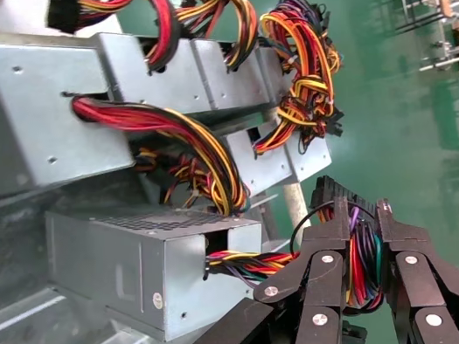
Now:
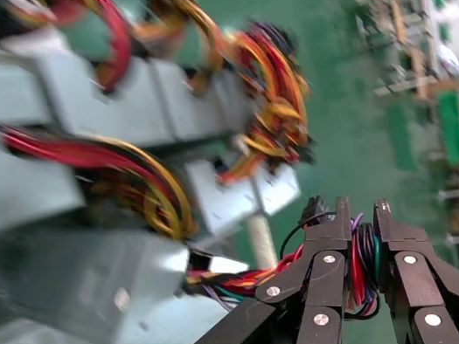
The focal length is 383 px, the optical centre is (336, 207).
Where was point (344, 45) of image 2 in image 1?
[387, 21]
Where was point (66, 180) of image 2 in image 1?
[121, 142]
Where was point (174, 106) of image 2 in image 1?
[213, 80]
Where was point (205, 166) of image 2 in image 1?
[244, 136]
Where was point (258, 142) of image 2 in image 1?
[291, 114]
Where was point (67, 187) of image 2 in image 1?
[121, 148]
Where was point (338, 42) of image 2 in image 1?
[381, 18]
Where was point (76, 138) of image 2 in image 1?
[127, 104]
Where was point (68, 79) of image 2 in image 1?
[121, 56]
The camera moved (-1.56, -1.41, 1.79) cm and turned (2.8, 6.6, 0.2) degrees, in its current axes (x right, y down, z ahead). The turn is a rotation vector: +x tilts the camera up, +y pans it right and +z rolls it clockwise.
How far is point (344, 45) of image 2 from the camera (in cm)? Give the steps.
In image 1: (387, 21)
Lens distortion: small
With the camera's turn undone = (387, 21) rotated by (-2.8, -6.6, -0.2) degrees = (341, 45)
Parallax in x = 341 - 344 = -3 px, too small to triangulate
Depth: about 305.1 cm
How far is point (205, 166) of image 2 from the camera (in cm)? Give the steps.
In image 1: (244, 136)
Lens distortion: small
With the camera's turn undone = (244, 136) rotated by (-2.8, -6.6, -0.2) degrees = (197, 153)
Parallax in y = 153 - 166 = -13 px
Pixels from centre = 153 - 207 = -54 px
Depth = (focal length * move down - pixels from centre * move ahead) / parallax = (383 * (-1.41) - (-54) * 1.79) / (-13) = (-540.03 - (-96.66)) / (-13) = -443.37 / (-13) = 34.1 cm
